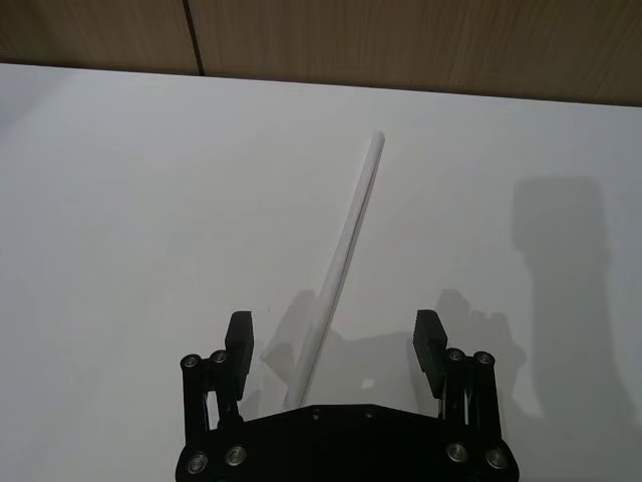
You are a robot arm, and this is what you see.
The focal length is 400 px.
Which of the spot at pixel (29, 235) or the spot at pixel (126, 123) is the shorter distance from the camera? spot at pixel (29, 235)
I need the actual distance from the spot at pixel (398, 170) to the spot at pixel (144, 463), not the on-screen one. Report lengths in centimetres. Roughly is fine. 23
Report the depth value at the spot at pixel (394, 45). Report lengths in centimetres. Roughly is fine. 32
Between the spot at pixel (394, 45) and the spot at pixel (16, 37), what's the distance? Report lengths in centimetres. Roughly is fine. 34
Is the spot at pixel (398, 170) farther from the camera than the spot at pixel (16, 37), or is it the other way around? spot at pixel (16, 37)
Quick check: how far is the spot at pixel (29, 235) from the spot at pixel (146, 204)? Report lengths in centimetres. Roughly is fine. 7
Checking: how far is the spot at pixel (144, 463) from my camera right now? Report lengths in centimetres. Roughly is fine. 17
